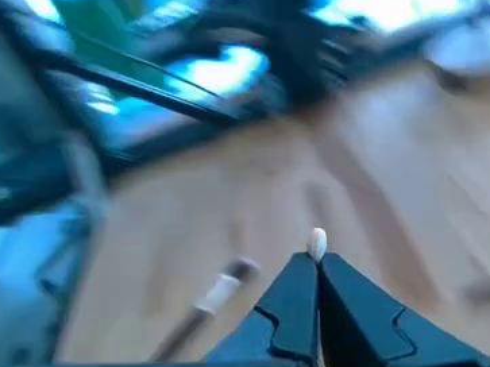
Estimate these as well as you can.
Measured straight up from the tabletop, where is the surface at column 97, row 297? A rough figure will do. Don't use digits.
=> zero inches
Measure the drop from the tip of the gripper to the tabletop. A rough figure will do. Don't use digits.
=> ten inches
